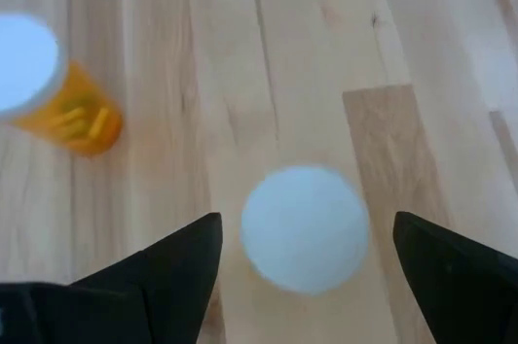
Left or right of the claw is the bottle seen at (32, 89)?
left
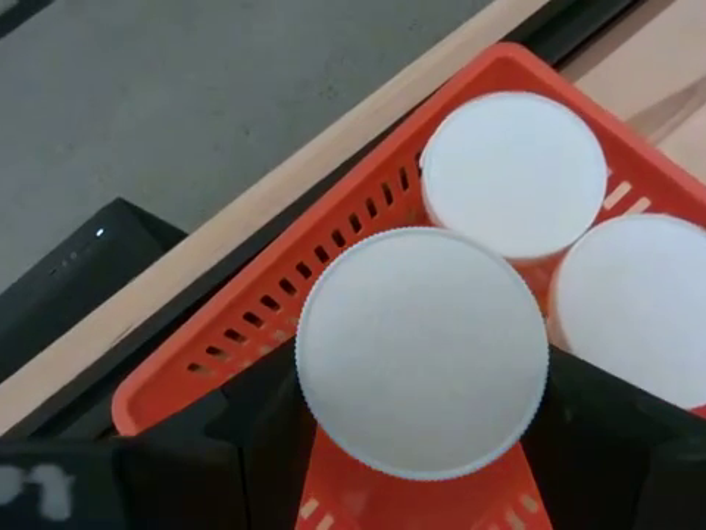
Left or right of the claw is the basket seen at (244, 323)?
left
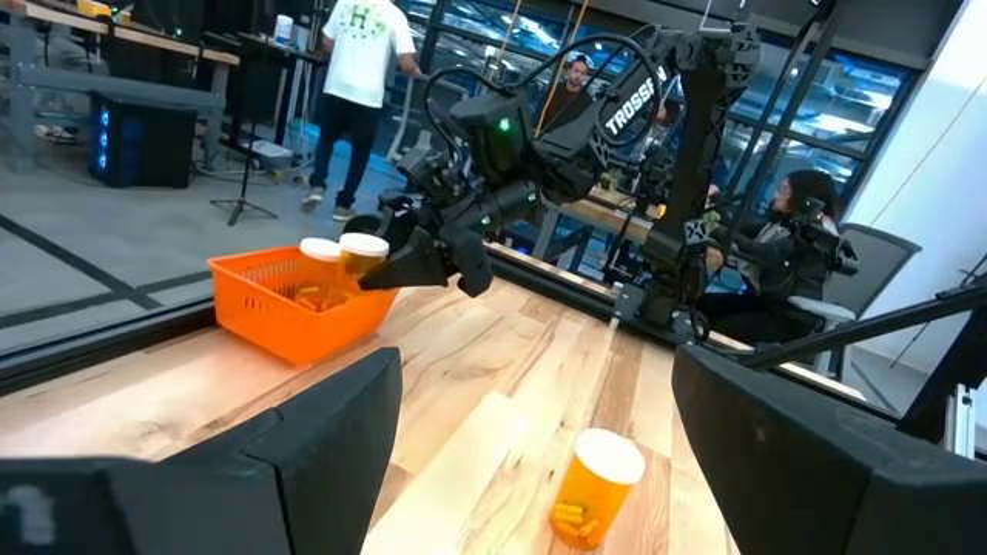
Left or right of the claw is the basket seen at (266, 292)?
left
